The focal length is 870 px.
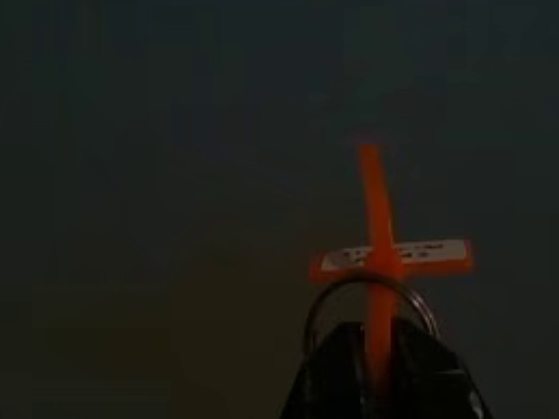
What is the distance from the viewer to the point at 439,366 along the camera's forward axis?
0.09m

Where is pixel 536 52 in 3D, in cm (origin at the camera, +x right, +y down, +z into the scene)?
(7.1, -4.3, 23.8)

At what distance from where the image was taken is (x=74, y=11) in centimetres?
25.0

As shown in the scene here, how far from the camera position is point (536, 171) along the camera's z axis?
0.846 feet

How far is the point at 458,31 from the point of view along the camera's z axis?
9.37 inches

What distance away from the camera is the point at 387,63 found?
0.25m

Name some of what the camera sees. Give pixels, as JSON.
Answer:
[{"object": "orange tag", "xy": [374, 238]}]

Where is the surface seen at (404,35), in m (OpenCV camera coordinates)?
(0.035, -0.048, 0.241)

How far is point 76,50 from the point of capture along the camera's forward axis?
0.845ft

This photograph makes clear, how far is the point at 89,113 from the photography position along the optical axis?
269mm

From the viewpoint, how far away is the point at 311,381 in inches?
3.54
